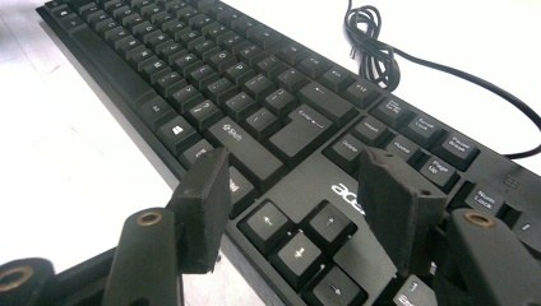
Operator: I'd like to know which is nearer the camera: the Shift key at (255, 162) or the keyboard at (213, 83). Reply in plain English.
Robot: Between the keyboard at (213, 83) and the Shift key at (255, 162), the nearer to the camera turns out to be the Shift key.
